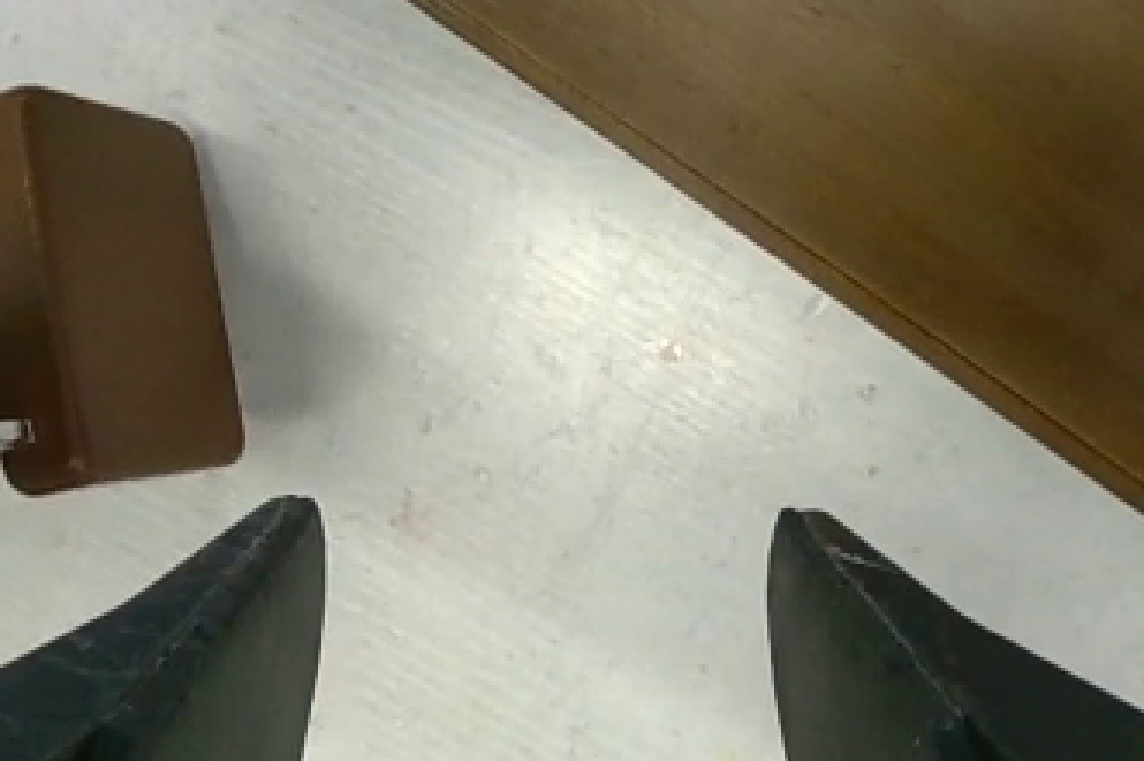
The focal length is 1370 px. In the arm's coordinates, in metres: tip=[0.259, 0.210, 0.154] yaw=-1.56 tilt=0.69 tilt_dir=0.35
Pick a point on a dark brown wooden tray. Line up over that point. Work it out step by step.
Dark brown wooden tray: pixel (1024, 67)
Going straight down, the gripper lands at: (740, 301)
Offset right in the image ≈ 0.054 m
Offset up in the image ≈ 0.049 m
Image right, in the arm's axes = (cos(yaw), sin(yaw)) = (cos(-1.56), sin(-1.56)) = (0.011, -1.000)
Image up, in the arm's axes = (-sin(yaw), cos(yaw)) = (1.000, 0.011)
Move = offset right · image right + offset up · image up = 0.054 · (0.011, -1.000) + 0.049 · (1.000, 0.011) = (0.050, -0.053) m
New position = tip + move = (0.259, 0.210) + (0.050, -0.053) = (0.309, 0.157) m
Distance to move = √(0.050² + (-0.053)²) = 0.073 m
Lined up already (within 0.02 m)? 0.073 ≥ 0.02, so no
